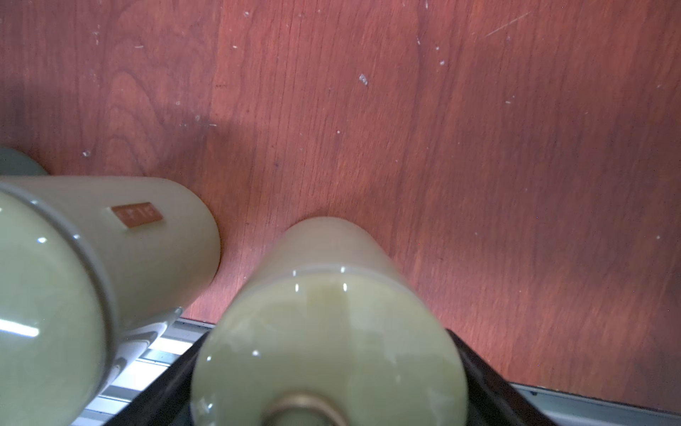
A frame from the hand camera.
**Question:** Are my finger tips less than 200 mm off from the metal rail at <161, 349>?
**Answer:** Yes

